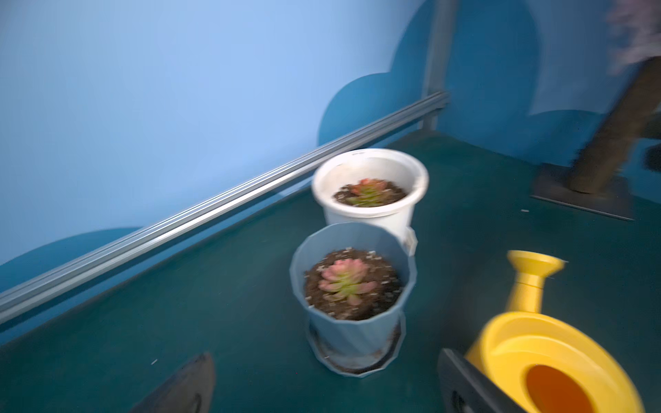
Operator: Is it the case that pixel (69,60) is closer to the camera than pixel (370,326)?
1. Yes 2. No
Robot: 2.
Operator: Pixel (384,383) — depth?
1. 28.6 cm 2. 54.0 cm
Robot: 1.
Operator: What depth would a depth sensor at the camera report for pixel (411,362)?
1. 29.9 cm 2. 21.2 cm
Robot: 1.
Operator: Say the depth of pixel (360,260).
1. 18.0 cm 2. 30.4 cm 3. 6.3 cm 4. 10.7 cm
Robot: 2.
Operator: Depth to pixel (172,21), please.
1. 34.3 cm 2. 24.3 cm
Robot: 1.
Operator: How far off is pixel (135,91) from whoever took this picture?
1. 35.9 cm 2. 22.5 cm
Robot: 1.
